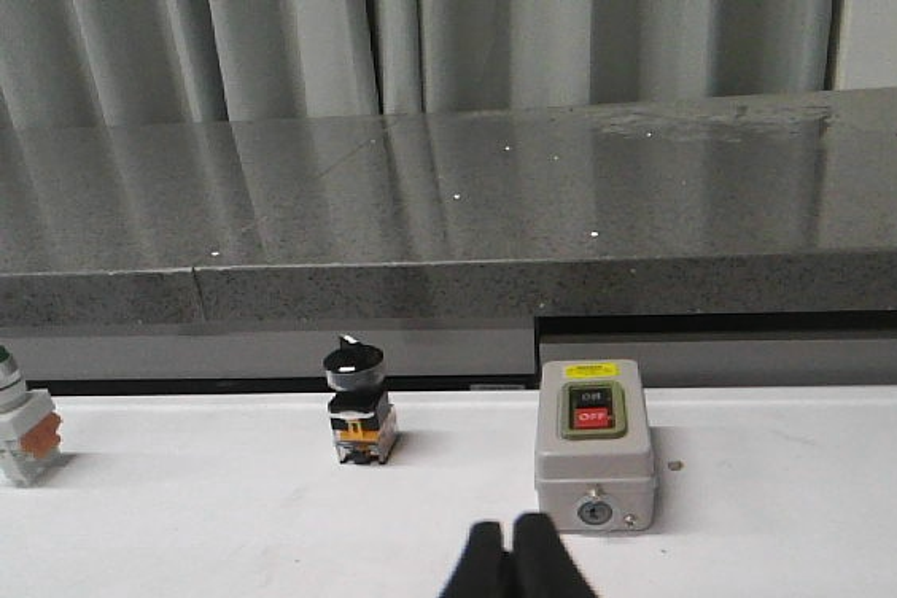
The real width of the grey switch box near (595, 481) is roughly 5.5 centimeters.
